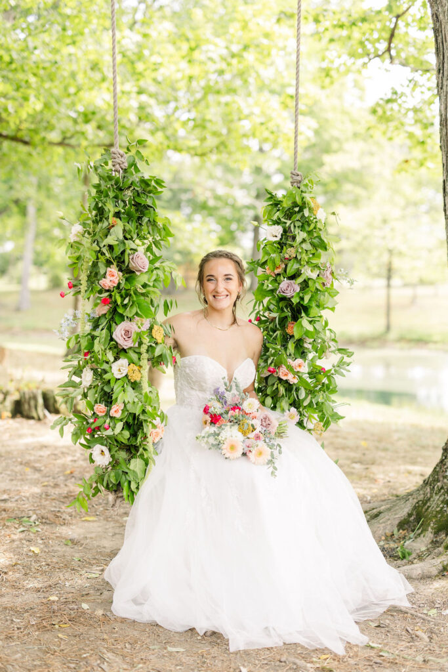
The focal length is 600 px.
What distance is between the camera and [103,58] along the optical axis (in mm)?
7695

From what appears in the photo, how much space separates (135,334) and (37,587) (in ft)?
5.10

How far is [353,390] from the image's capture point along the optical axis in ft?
39.8

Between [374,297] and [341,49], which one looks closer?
[341,49]

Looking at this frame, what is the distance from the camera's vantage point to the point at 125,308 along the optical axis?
117 inches

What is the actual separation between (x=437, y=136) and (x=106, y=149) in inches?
234

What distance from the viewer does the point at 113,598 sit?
118 inches

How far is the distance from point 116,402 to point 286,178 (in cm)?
2030

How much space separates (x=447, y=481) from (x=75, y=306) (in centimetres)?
912

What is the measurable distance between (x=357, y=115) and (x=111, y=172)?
68.1ft

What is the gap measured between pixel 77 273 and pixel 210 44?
625 centimetres

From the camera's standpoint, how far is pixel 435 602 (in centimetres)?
312

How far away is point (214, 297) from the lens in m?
3.48

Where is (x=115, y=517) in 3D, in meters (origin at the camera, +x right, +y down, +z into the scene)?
(-0.82, 1.37, 4.54)

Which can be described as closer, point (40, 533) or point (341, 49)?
point (40, 533)

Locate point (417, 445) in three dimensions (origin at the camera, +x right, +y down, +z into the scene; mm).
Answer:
(2298, 1305, 7129)

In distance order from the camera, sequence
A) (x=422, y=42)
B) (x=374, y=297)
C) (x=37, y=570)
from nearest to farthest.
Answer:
(x=37, y=570) → (x=422, y=42) → (x=374, y=297)

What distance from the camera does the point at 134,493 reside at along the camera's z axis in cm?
305

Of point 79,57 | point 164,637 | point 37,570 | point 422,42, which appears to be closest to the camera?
point 164,637

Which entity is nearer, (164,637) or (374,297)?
(164,637)

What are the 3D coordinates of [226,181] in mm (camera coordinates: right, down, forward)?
(95, -5582, 21688)

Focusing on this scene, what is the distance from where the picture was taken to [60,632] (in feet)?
9.12

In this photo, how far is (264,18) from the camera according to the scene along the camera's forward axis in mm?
8109
